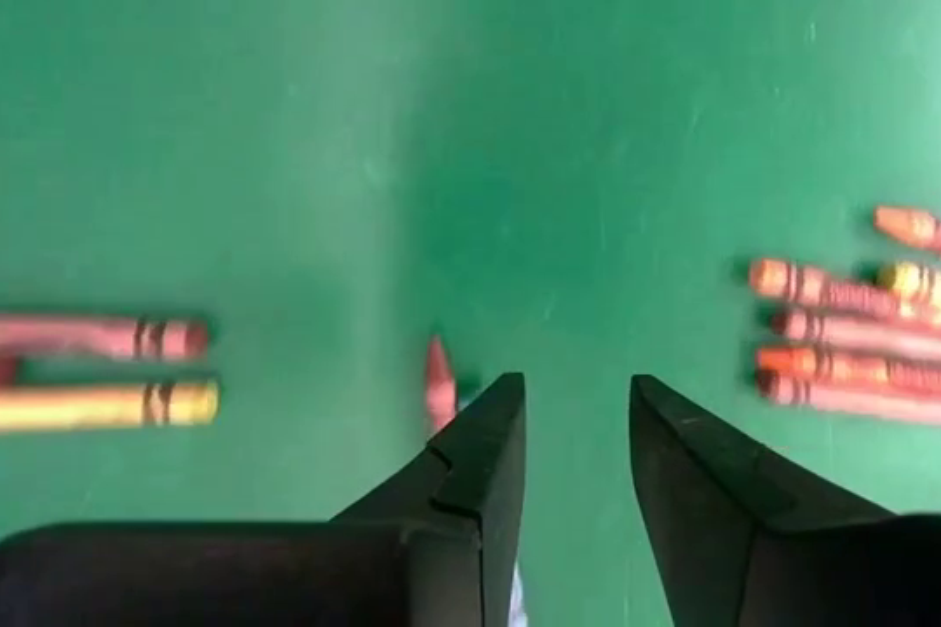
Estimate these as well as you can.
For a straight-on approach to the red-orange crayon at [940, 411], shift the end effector 4.8 inches right and 1.6 inches down.
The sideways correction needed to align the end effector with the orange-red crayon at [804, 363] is 2.8 inches right.
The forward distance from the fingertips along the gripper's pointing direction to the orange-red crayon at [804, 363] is 2.3 inches.
